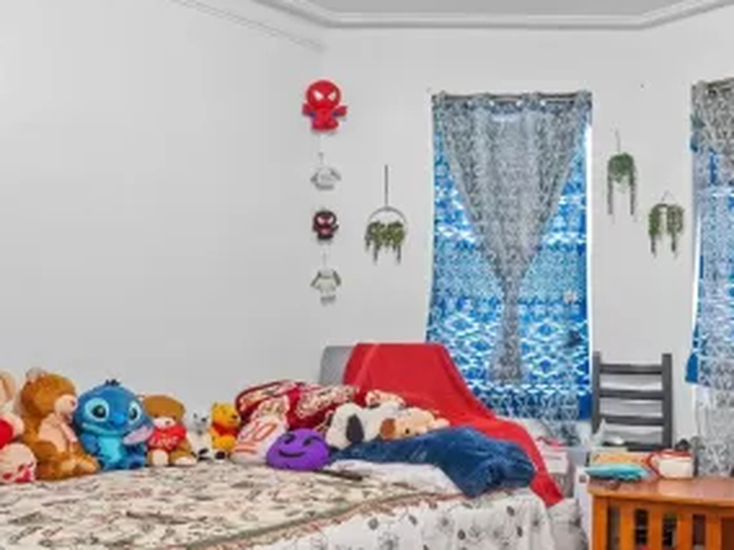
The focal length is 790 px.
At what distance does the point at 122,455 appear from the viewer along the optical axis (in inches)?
116

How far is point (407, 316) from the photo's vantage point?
412cm

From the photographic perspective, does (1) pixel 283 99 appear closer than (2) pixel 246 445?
No

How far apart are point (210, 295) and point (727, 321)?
7.89 feet

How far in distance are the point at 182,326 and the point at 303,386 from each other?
0.63 m

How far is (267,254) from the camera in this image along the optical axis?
3.99 m

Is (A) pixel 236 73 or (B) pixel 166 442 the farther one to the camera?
(A) pixel 236 73

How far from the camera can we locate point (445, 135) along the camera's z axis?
4.15 meters

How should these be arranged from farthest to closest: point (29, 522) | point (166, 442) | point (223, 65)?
point (223, 65)
point (166, 442)
point (29, 522)

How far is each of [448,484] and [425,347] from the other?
1.07 m

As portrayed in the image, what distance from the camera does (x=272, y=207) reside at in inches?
159

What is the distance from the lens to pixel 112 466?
2.92 meters

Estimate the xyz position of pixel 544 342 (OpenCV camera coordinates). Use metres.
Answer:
(0.90, 0.36, 4.05)

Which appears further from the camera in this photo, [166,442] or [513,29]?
[513,29]

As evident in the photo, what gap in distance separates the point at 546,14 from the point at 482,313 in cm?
154

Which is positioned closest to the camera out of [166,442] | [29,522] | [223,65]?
[29,522]

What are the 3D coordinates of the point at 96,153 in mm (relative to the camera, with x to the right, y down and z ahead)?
(-1156, -503, 3373)

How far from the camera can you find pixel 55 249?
10.6 ft

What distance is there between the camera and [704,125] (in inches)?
150

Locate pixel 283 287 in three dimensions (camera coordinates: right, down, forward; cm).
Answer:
(-44, 8, 405)

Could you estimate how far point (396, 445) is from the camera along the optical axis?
9.80ft

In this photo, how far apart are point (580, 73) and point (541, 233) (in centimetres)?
84

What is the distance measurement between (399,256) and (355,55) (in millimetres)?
1084
